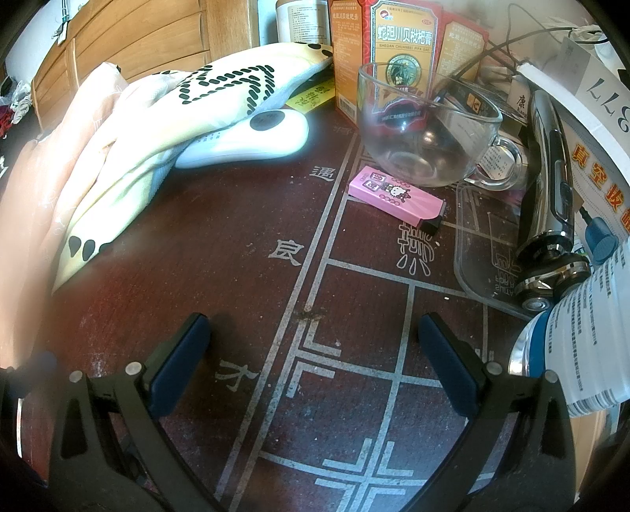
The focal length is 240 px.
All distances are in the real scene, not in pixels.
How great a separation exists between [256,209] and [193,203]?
2.22 inches

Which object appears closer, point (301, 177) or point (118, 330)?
point (118, 330)

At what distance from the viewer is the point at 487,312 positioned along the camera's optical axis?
0.12 metres

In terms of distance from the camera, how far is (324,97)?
254 millimetres

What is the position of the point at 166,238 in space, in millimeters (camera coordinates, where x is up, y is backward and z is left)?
(12, -156, 108)

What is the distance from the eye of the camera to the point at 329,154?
0.21 meters

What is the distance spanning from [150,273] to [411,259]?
17.5cm

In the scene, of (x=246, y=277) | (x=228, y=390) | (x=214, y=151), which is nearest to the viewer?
(x=228, y=390)

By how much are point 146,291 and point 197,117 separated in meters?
0.14

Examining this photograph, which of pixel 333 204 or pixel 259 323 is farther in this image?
pixel 333 204

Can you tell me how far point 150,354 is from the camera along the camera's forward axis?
0.359 ft

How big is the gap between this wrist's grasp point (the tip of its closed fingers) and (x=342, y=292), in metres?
0.02

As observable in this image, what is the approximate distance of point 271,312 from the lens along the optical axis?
127 mm

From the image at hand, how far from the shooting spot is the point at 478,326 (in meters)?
0.12

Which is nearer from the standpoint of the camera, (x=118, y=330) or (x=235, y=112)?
(x=118, y=330)

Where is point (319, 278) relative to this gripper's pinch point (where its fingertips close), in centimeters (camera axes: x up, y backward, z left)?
(2.3, -1.0, -0.3)

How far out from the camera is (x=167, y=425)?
0.09 meters

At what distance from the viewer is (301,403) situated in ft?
0.33

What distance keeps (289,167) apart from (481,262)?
171mm

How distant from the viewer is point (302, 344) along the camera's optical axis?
0.12m

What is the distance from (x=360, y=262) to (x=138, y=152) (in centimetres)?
19.2

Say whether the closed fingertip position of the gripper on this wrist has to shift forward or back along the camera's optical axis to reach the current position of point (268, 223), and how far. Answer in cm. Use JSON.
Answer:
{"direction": "forward", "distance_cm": 3.4}

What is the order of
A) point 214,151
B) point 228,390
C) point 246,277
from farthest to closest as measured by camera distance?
point 214,151, point 246,277, point 228,390

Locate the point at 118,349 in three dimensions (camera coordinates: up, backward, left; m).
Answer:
(-0.060, -0.108, 0.123)

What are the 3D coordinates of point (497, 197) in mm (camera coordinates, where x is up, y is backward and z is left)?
(57, -185, -184)

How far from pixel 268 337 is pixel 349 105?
0.827 ft

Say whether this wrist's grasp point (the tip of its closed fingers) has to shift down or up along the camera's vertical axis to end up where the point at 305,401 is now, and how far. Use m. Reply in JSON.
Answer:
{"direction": "down", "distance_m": 0.033}
